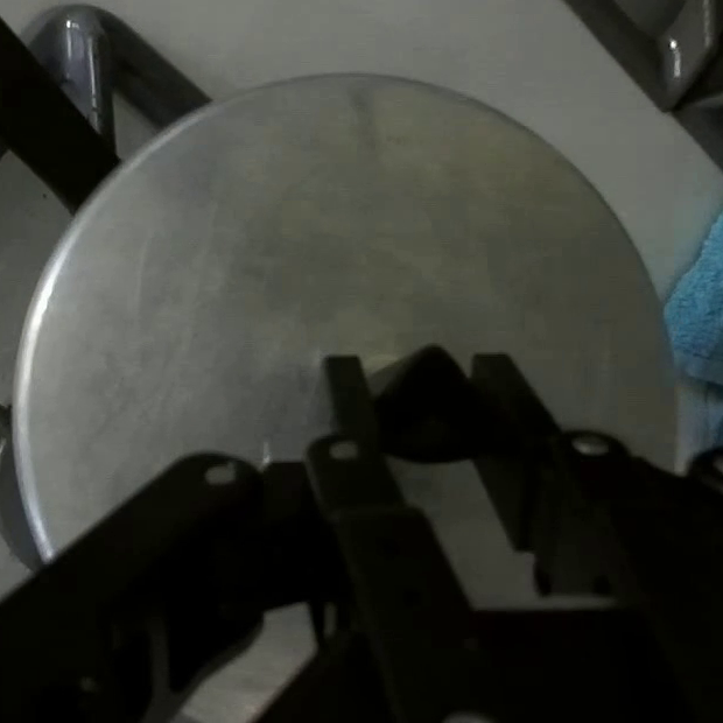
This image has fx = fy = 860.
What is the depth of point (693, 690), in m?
0.074
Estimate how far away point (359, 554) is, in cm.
9.6
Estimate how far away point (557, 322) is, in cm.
19.2
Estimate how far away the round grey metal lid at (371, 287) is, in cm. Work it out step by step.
True span ≈ 13.8 cm
Endpoints: (24, 339), (634, 249)
Span in the image = √((634 - 24)² + (339 - 249)²) = 617 px
Distance from the camera = focal length · true span / span in the image = 860 · 13.8 / 617 = 19.2 cm
